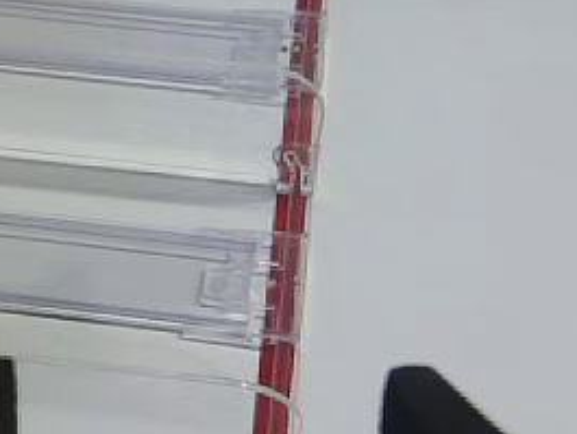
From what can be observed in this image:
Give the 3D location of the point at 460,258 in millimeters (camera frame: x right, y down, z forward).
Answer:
(56, 13, 351)

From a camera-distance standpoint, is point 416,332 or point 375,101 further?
point 375,101

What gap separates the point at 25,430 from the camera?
30.1 centimetres

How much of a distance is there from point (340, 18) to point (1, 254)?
163 mm

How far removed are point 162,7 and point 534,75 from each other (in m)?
0.143

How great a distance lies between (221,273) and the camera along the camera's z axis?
33.8 cm

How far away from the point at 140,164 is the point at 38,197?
0.037 metres

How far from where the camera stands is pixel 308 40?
1.325ft

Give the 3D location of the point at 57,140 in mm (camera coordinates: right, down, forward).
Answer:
(-80, -27, 365)

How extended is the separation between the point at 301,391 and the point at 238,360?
0.021 m

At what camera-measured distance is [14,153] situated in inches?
14.18

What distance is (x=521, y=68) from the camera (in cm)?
40.5

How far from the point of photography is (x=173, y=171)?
0.362m

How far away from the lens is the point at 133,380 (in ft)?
1.028

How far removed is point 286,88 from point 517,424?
145 millimetres

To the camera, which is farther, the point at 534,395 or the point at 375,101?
the point at 375,101

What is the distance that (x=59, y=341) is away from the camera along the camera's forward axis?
319 mm

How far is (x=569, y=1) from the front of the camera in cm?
42.9

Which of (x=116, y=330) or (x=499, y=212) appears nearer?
(x=116, y=330)

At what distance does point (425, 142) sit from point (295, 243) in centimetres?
6.5

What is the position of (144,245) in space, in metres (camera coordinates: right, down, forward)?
(-0.047, 0.009, 0.343)
